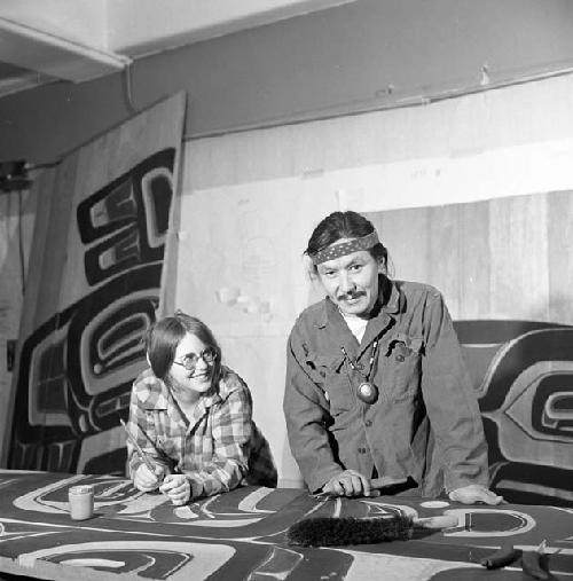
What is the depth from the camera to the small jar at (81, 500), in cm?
209.3
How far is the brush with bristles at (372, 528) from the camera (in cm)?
173.2
